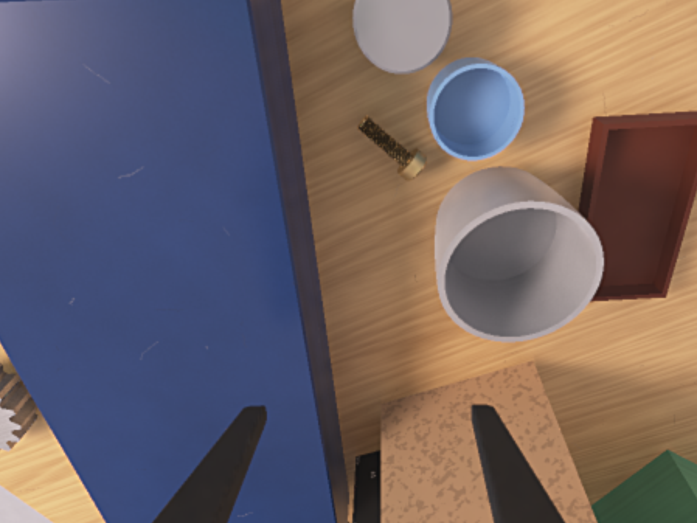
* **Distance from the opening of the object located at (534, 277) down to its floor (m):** 0.034
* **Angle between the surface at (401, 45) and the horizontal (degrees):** 0
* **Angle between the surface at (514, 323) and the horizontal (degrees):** 88
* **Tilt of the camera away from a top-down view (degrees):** 30
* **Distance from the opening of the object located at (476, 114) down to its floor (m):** 0.014
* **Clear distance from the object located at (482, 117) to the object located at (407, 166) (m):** 0.008
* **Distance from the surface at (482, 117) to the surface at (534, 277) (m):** 0.067
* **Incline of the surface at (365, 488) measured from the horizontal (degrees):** 90
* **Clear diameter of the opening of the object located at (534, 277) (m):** 0.050
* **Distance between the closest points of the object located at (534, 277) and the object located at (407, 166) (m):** 0.015
